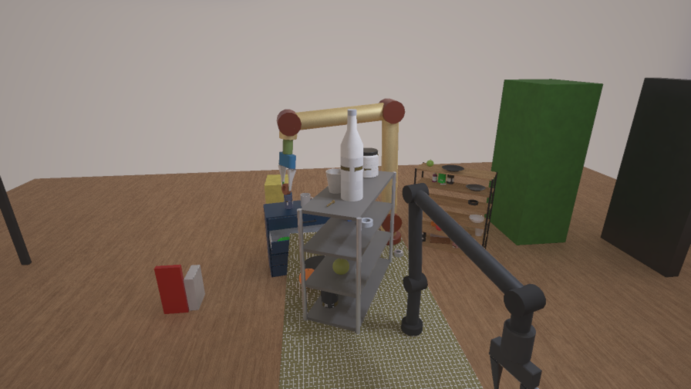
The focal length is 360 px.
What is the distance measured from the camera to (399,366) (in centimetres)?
112.2

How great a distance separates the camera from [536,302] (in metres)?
0.757

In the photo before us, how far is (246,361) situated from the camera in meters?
2.274

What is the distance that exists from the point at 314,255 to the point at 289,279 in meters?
0.220

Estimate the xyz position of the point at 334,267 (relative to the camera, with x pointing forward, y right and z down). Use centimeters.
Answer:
(130.2, -4.0, 26.2)

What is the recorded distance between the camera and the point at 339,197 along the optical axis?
1267 mm

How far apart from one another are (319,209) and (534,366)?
0.704m

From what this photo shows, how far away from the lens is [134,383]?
6.963ft

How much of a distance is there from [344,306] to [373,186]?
468mm

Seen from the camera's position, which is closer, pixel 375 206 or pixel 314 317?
pixel 314 317

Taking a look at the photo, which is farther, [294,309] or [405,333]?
[294,309]

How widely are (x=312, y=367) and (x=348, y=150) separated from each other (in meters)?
0.689

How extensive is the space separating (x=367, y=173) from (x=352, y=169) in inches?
10.36

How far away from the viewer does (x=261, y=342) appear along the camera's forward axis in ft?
7.961

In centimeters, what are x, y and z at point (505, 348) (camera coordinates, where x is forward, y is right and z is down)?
(81.2, 35.9, 34.6)

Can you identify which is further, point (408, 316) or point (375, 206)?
point (375, 206)

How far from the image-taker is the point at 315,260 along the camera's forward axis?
5.537 ft

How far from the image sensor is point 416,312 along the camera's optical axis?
122.2 cm

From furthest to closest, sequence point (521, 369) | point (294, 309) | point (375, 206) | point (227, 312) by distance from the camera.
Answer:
point (227, 312), point (375, 206), point (294, 309), point (521, 369)

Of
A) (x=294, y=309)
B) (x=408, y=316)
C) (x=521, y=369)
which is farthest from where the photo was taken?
(x=294, y=309)

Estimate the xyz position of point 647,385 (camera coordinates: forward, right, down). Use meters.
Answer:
(2.095, 1.749, 1.106)

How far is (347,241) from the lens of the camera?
126.3 cm

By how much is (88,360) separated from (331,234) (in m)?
2.060
